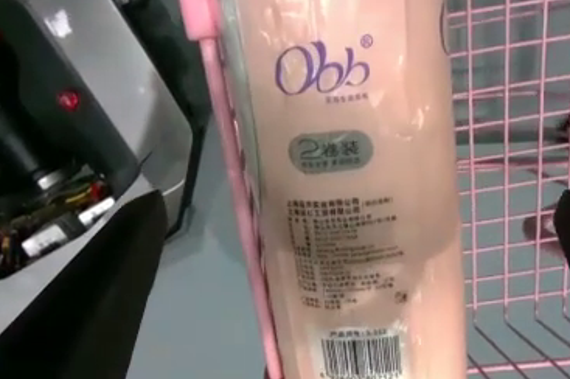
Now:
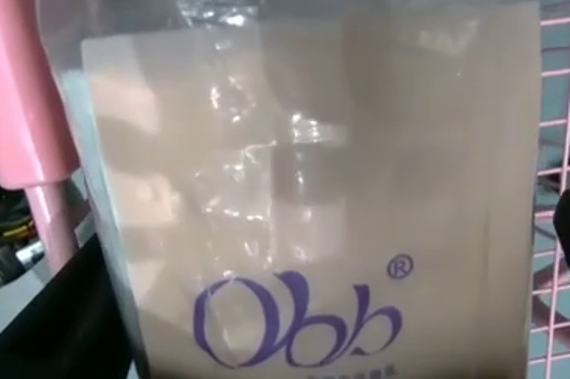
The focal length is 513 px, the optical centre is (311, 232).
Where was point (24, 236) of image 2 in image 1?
[83, 203]
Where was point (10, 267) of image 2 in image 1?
[73, 228]
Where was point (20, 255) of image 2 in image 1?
[82, 217]
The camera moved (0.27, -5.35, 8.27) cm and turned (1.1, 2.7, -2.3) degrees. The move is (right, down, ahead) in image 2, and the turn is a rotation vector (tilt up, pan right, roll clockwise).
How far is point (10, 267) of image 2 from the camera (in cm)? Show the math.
In image 1: (73, 228)
Lens distortion: small
With the camera's turn undone = (73, 228) rotated by (-1.1, -2.7, 2.3) degrees = (43, 228)
Disparity in y = 228 - 267 = -39 px
Pixels from centre = 228 - 232 = -4 px
Depth = (focal length * move down - pixels from centre * move ahead) / disparity = (513 * (-5.35) - (-4) * 8.27) / (-39) = (-2744.55 - (-33.08)) / (-39) = -2711.47 / (-39) = 69.5 cm
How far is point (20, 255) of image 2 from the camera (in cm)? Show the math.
In image 1: (82, 217)
Lens distortion: small
With the camera's turn undone = (82, 217) rotated by (-1.1, -2.7, 2.3) degrees = (53, 217)
Disparity in y = 217 - 255 = -38 px
Pixels from centre = 217 - 232 = -15 px
Depth = (focal length * move down - pixels from centre * move ahead) / disparity = (513 * (-5.35) - (-15) * 8.27) / (-38) = (-2744.55 - (-124.05)) / (-38) = -2620.5 / (-38) = 69.0 cm
